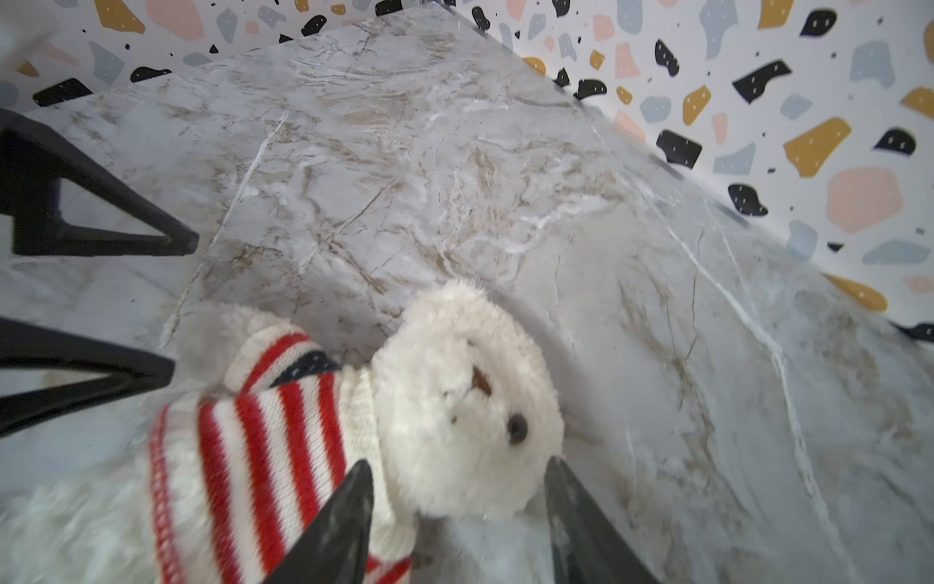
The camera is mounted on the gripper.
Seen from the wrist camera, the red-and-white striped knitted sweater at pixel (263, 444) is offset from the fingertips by 3.4 inches left.
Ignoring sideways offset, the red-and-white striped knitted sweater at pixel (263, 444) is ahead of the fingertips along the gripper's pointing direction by 1.6 inches.
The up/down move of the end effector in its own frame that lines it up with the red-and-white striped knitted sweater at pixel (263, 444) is 1.5 inches down.
